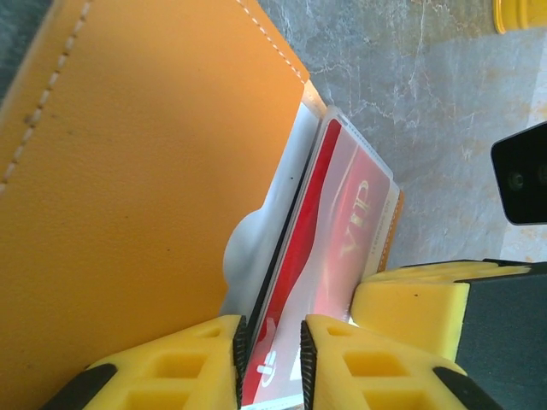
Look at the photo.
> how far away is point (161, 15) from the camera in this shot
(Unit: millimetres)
63 millimetres
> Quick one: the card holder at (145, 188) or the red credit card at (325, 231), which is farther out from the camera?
the red credit card
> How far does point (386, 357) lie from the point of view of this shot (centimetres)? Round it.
7 centimetres
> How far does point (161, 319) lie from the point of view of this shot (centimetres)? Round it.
7 centimetres
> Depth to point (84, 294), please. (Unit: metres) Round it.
0.06 metres
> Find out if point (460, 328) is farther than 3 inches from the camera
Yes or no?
yes
